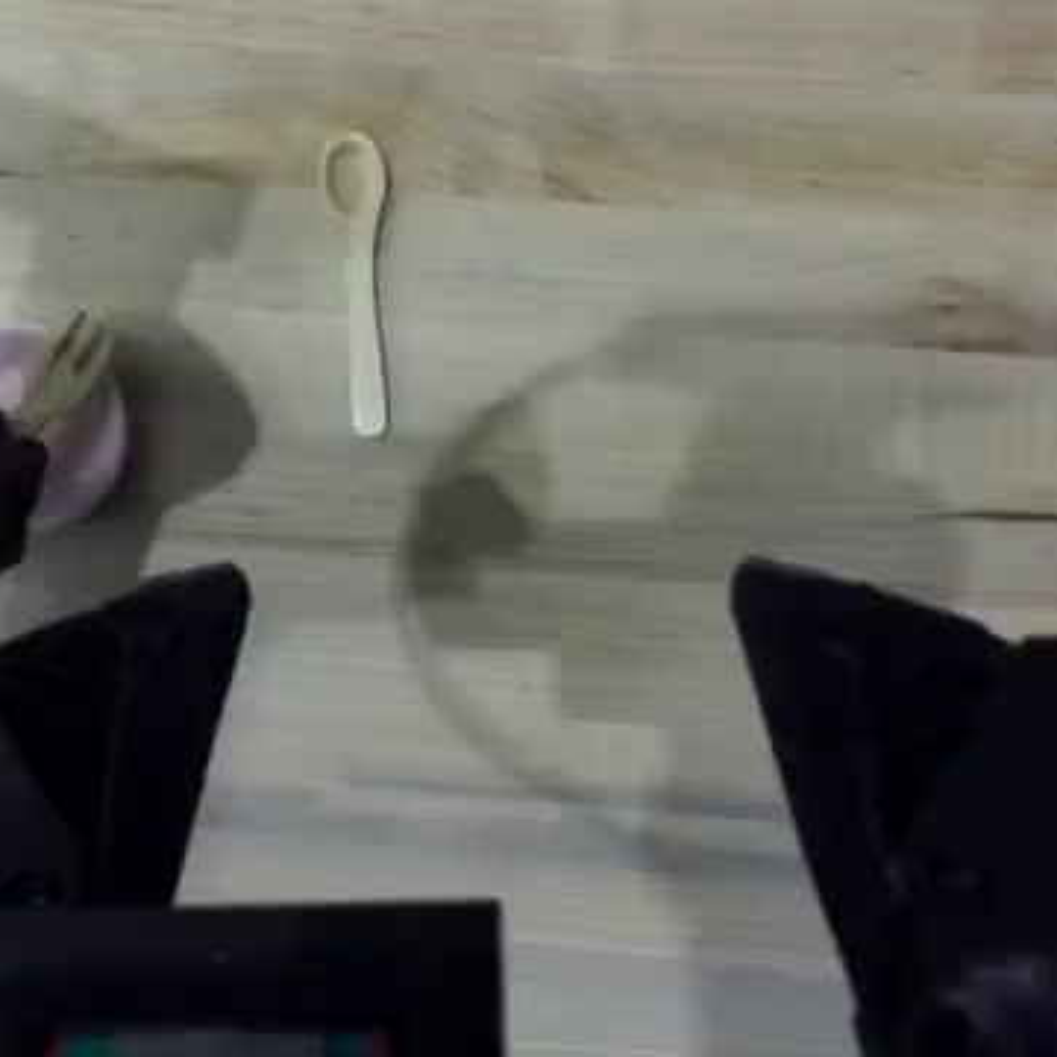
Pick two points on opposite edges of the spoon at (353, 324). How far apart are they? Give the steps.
Real size ≈ 10.9 cm
Opposite edges: (353, 130), (353, 430)
Size in pixels = 430 - 130 = 300 px
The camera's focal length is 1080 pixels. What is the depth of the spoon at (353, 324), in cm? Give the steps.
Distance from the camera = focal length · real size / size in pixels = 1080 · 10.9 / 300 = 39.2 cm
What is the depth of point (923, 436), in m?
0.39
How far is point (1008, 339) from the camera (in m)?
0.39
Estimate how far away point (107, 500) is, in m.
0.41
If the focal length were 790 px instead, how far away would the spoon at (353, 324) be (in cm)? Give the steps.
Distance from the camera = focal length · real size / size in pixels = 790 · 10.9 / 300 = 28.7 cm
